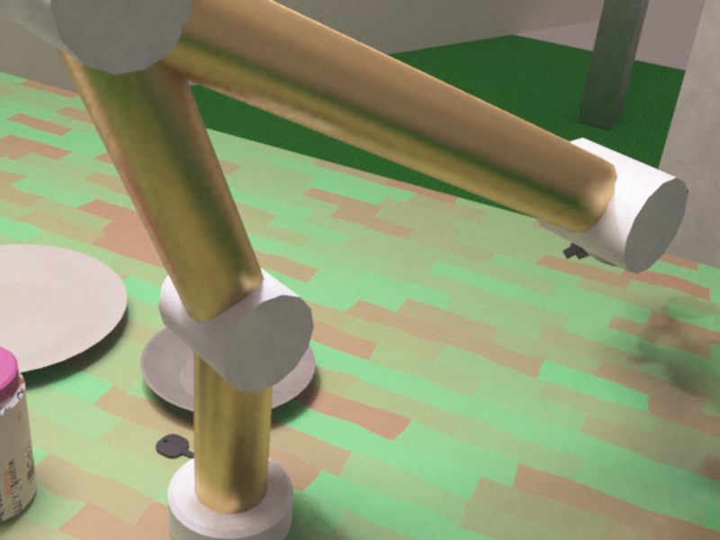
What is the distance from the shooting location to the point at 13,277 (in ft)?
3.12

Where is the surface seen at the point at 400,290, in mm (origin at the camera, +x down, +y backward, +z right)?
(23, -1014, 46)

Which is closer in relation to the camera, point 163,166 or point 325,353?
point 163,166

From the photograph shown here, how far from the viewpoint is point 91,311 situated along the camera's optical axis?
90.6cm

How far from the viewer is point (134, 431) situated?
77.3 centimetres

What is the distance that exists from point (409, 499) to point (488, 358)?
0.22m

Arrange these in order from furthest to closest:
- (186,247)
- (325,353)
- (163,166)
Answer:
(325,353), (186,247), (163,166)

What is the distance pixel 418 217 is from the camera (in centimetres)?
117.5

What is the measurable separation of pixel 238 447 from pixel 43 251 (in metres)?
0.46

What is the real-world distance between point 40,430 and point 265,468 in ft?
0.75

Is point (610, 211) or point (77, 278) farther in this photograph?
point (77, 278)

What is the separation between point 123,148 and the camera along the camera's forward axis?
472mm

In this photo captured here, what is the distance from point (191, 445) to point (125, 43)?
43.1cm

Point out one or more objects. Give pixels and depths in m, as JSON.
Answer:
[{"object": "key", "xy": [174, 446], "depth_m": 0.756}]

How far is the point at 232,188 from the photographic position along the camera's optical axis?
119.8 centimetres

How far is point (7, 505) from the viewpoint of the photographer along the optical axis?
664 millimetres

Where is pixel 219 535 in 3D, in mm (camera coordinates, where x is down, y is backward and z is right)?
(188, -640, -100)

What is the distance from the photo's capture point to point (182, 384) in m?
0.83
